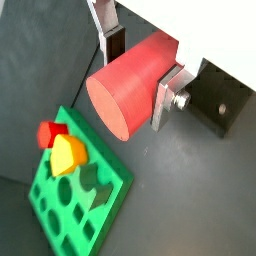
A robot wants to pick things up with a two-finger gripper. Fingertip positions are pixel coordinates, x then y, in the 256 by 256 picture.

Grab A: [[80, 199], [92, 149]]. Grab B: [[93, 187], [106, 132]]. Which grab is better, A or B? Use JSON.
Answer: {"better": "A", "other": "finger_hits_object"}

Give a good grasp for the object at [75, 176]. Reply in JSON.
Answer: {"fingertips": [[86, 161], [97, 211]]}

